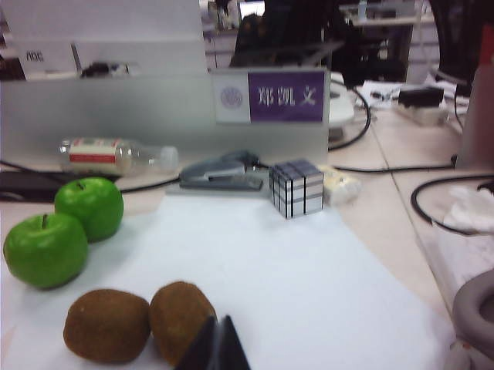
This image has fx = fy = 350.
Query: Is the 5.5 inches finger gap too small to fit the plastic bottle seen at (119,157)?
A. Yes
B. No
Result: B.
Query: To bring the grey stapler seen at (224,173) to the plastic bottle, should the robot move it toward the left or the right side of the image?
A. left
B. right
Result: A.
